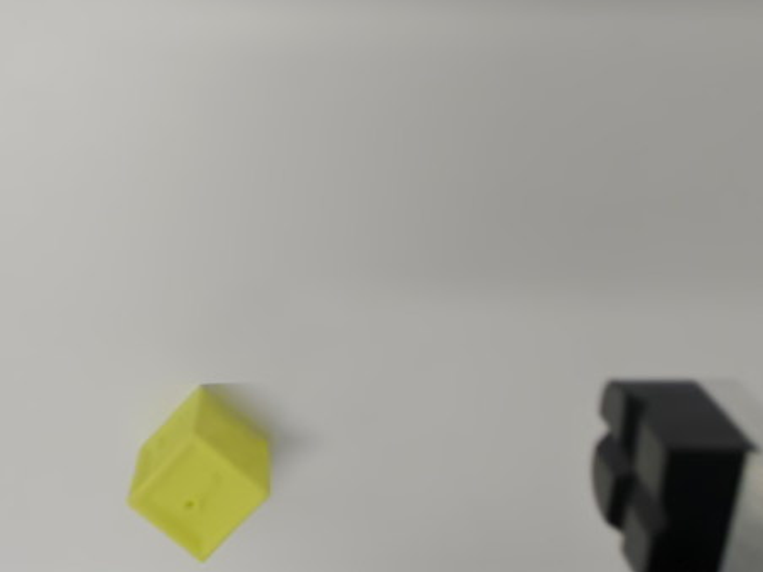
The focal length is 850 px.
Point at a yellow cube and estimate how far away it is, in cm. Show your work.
Position in the image: (201, 471)
Edges: (156, 525), (255, 415)
Span in pixels = sqrt((255 - 156)^2 + (525 - 415)^2) = 148 px
True span ≈ 8.4 cm
Distance from the camera = focal length * true span / span in pixels = 850 * 8.4 / 148 = 48.2 cm
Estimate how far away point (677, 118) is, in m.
0.467
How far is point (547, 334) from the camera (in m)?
0.495
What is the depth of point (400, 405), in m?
0.503
